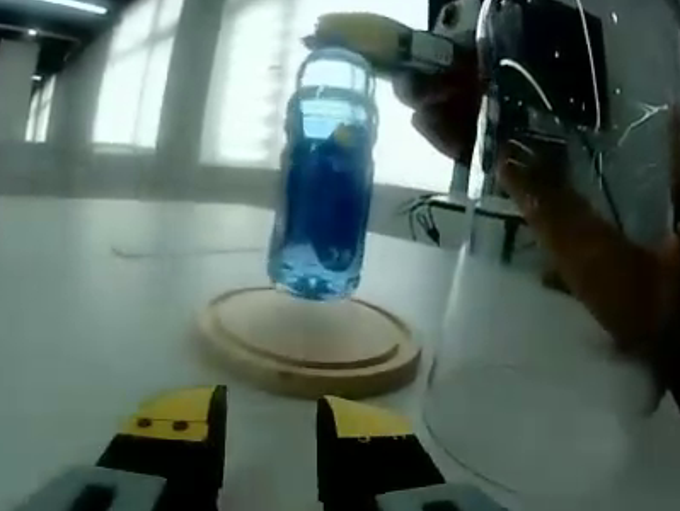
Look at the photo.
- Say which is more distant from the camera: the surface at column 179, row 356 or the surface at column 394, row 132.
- The surface at column 394, row 132 is more distant.
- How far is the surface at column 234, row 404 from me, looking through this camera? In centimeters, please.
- The surface at column 234, row 404 sits about 17.6 cm away.
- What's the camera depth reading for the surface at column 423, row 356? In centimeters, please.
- I'd estimate 27.3 cm.
